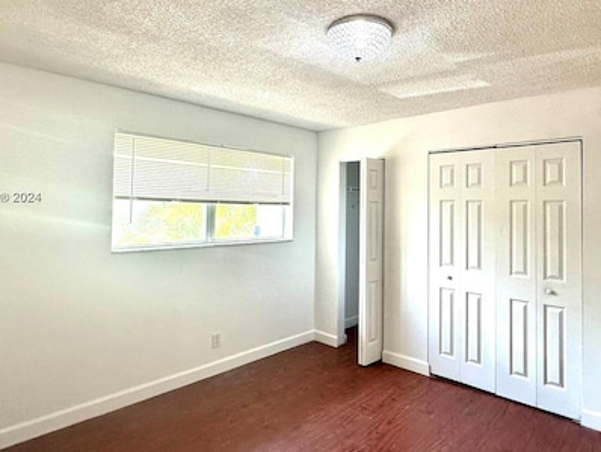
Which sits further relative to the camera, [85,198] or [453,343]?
[453,343]

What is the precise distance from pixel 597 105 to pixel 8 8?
3.64 m

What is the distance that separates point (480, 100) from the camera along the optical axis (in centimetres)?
311

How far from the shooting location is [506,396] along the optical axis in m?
3.20

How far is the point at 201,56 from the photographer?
2.37 m

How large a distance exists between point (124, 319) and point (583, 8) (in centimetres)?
355

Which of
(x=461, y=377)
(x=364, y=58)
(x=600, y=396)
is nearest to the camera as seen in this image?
(x=364, y=58)

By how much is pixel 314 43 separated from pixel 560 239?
2.37 m

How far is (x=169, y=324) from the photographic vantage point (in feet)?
11.5

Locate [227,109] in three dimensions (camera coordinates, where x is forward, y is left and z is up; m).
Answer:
(3.68, 0.67, 1.12)

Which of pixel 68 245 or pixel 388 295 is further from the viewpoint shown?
pixel 388 295

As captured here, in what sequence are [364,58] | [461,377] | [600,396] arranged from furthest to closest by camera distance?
[461,377] → [600,396] → [364,58]

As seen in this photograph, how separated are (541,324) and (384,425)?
145 centimetres

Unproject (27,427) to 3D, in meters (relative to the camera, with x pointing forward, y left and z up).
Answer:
(2.85, 1.78, -1.31)

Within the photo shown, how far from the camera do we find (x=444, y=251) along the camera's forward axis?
11.7 feet

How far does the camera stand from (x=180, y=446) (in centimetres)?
274

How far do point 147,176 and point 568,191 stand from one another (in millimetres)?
3332

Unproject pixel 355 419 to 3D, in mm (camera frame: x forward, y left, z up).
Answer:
(2974, -428, -1411)

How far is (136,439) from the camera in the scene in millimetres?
2834

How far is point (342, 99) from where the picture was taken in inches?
125

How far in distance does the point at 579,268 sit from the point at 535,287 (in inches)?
14.0

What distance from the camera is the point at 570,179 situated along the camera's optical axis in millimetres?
2791

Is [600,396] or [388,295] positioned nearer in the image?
[600,396]
